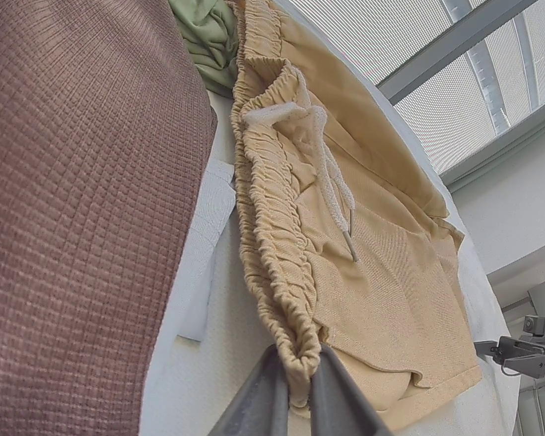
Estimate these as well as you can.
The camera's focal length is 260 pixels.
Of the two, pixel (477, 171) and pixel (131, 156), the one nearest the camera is pixel (131, 156).
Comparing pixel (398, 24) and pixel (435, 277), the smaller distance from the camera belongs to pixel (435, 277).
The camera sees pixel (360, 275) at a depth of 5.8 in.
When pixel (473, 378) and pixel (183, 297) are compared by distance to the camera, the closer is pixel (183, 297).
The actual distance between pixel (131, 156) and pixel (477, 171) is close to 90.5 in.
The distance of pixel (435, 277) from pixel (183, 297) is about 10.2 in.
